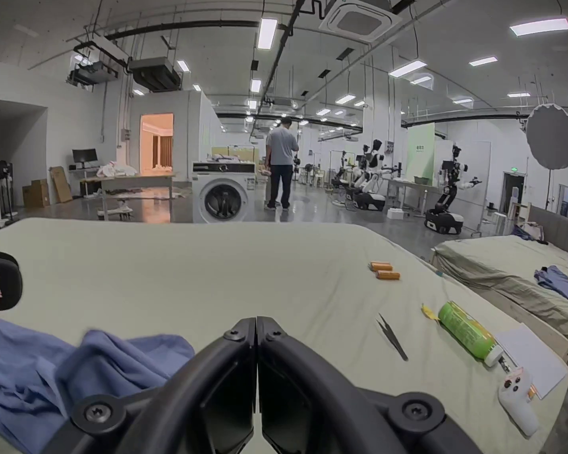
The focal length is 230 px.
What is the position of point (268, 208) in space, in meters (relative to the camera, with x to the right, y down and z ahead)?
(-0.293, -0.364, 4.332)

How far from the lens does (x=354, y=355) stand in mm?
332

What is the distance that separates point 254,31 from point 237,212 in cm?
692.1

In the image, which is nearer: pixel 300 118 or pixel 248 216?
pixel 248 216

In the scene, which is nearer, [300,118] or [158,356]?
[158,356]

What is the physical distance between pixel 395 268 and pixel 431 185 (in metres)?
4.716

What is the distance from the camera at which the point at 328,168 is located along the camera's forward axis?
7.924 meters

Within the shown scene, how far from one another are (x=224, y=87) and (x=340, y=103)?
4564mm

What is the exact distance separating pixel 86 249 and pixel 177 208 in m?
3.592

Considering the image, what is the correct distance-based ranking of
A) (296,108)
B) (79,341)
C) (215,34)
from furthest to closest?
(296,108) → (215,34) → (79,341)

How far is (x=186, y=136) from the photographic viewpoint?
19.879 feet

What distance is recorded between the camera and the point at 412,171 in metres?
4.867

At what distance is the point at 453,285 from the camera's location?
565 millimetres

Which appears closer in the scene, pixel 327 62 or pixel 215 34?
pixel 215 34

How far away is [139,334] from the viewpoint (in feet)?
1.033

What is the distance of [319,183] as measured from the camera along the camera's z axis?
7.930 meters

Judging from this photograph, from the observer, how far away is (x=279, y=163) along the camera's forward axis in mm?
3718

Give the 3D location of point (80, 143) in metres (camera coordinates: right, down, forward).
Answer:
(-5.441, -2.272, 4.095)

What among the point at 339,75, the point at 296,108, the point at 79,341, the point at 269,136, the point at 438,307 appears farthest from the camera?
the point at 296,108

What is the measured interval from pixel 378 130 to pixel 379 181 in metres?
2.428

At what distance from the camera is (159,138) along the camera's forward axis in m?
6.125

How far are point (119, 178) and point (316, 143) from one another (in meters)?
7.194

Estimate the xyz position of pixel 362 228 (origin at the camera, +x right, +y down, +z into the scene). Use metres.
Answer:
(0.403, 0.010, 1.114)
